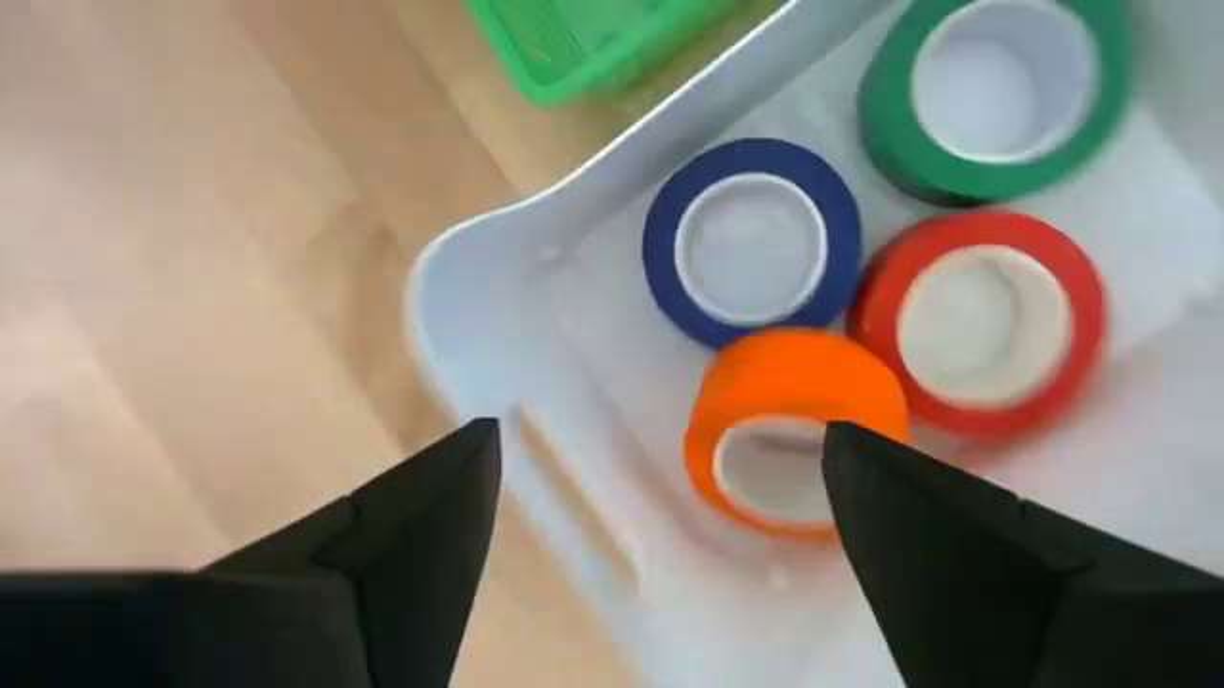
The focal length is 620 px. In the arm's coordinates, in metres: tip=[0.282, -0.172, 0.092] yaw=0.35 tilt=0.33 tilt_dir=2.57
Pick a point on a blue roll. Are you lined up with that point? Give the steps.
Blue roll: at (771, 161)
Going straight down, the gripper lands at: (695, 385)
Offset right in the picture ≈ 0.019 m
Offset up in the picture ≈ 0.062 m
Picture right, in the arm's axes = (cos(yaw), sin(yaw)) = (cos(0.35), sin(0.35)) = (0.939, 0.343)
Picture up, in the arm's axes = (-sin(yaw), cos(yaw)) = (-0.343, 0.939)
Move = offset right · picture right + offset up · picture up = 0.019 · (0.939, 0.343) + 0.062 · (-0.343, 0.939) = (-0.003, 0.065) m
Goal = tip + move = (0.282, -0.172) + (-0.003, 0.065) = (0.279, -0.107) m
Length of the move = √((-0.003)² + 0.065²) = 0.065 m
Lined up (within 0.02 m)? 0.065 ≥ 0.02, so no
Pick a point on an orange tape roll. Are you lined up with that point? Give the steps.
Orange tape roll: at (792, 381)
Going straight down, the gripper lands at: (695, 385)
Offset right in the picture ≈ 0.025 m
Offset up in the picture ≈ 0.004 m
Picture right, in the arm's axes = (cos(yaw), sin(yaw)) = (cos(0.35), sin(0.35)) = (0.939, 0.343)
Picture up, in the arm's axes = (-sin(yaw), cos(yaw)) = (-0.343, 0.939)
Move = offset right · picture right + offset up · picture up = 0.025 · (0.939, 0.343) + 0.004 · (-0.343, 0.939) = (0.022, 0.012) m
Goal = tip + move = (0.282, -0.172) + (0.022, 0.012) = (0.304, -0.160) m
Length of the move = √(0.022² + 0.012²) = 0.025 m
Lined up (within 0.02 m)? 0.025 ≥ 0.02, so no
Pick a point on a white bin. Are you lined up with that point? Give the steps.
White bin: at (542, 335)
Going straight down, the gripper lands at: (695, 385)
Offset right in the picture ≈ -0.056 m
Offset up in the picture ≈ 0.009 m
Picture right, in the arm's axes = (cos(yaw), sin(yaw)) = (cos(0.35), sin(0.35)) = (0.939, 0.343)
Picture up, in the arm's axes = (-sin(yaw), cos(yaw)) = (-0.343, 0.939)
Move = offset right · picture right + offset up · picture up = -0.056 · (0.939, 0.343) + 0.009 · (-0.343, 0.939) = (-0.056, -0.011) m
Goal = tip + move = (0.282, -0.172) + (-0.056, -0.011) = (0.226, -0.183) m
Length of the move = √((-0.056)² + (-0.011)²) = 0.057 m
Lined up (within 0.02 m)? 0.057 ≥ 0.02, so no
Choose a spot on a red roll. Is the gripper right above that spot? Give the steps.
Red roll: at (997, 404)
Going straight down, the gripper lands at: (695, 385)
Offset right in the picture ≈ 0.081 m
Offset up in the picture ≈ -0.004 m
Picture right, in the arm's axes = (cos(yaw), sin(yaw)) = (cos(0.35), sin(0.35)) = (0.939, 0.343)
Picture up, in the arm's axes = (-sin(yaw), cos(yaw)) = (-0.343, 0.939)
Move = offset right · picture right + offset up · picture up = 0.081 · (0.939, 0.343) + (-0.004) · (-0.343, 0.939) = (0.077, 0.024) m
Goal = tip + move = (0.282, -0.172) + (0.077, 0.024) = (0.359, -0.148) m
Length of the move = √(0.077² + 0.024²) = 0.081 m
Lined up (within 0.02 m)? 0.081 ≥ 0.02, so no
